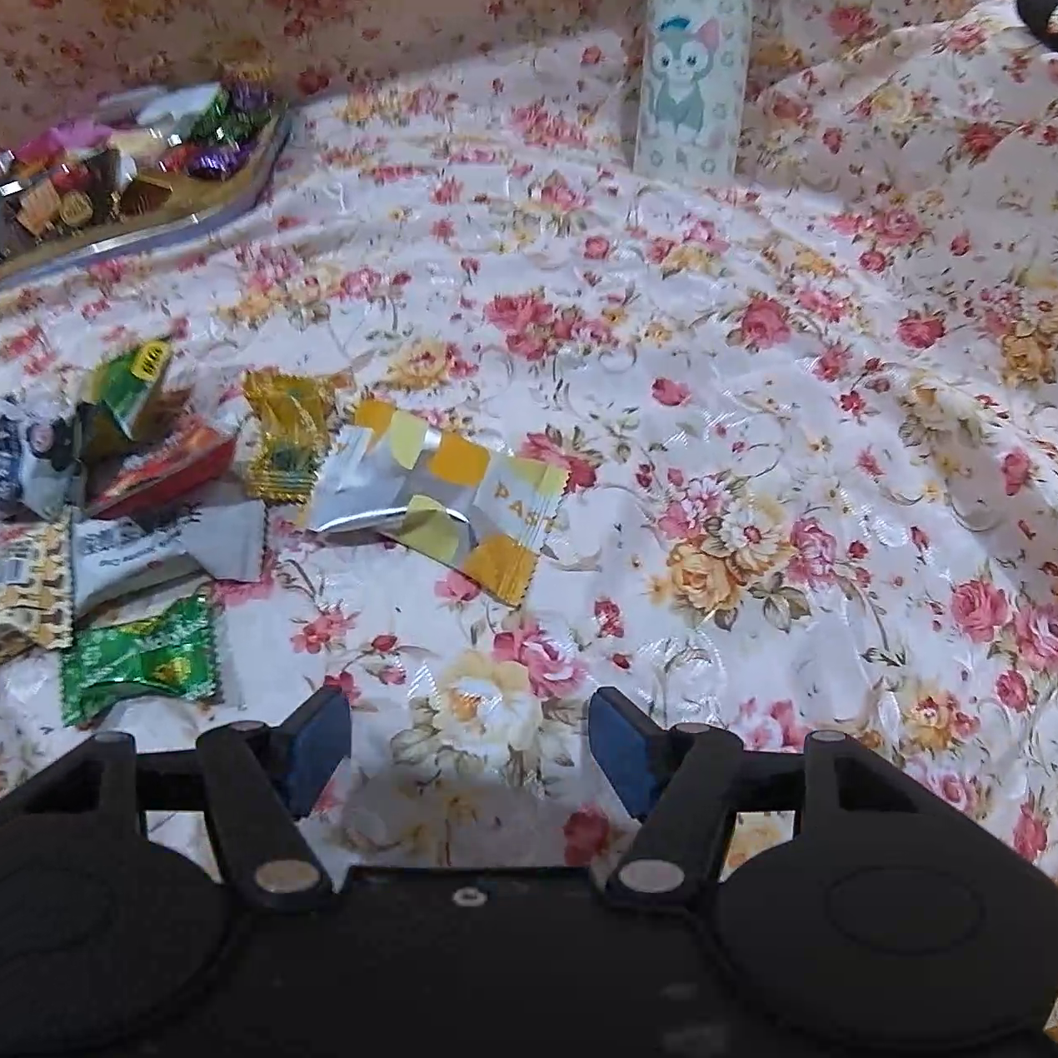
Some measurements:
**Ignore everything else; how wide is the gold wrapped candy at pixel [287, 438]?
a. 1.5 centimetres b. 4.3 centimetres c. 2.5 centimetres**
c

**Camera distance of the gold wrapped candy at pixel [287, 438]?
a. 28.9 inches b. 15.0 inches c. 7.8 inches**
c

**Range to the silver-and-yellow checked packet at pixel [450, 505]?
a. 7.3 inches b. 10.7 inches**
a

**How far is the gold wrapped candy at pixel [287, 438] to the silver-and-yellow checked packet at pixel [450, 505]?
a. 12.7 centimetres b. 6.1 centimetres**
b

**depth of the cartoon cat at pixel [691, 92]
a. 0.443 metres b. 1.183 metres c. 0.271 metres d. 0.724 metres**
c

